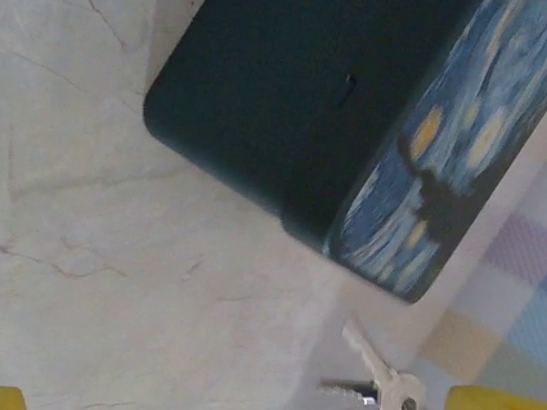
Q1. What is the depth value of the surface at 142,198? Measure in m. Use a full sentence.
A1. The depth of the surface at 142,198 is 0.173 metres.

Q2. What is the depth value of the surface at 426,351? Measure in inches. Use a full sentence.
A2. From the lens, the surface at 426,351 is about 30.9 inches away.

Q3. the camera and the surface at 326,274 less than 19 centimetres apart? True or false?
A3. False.

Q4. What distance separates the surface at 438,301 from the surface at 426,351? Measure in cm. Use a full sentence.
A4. The real-world distance between the surface at 438,301 and the surface at 426,351 is approximately 16.3 centimetres.

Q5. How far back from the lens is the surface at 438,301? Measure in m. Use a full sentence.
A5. The surface at 438,301 sits 0.659 metres from the camera.

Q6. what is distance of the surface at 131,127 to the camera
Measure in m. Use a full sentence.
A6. From where the picture was taken, the surface at 131,127 is about 0.156 metres away.

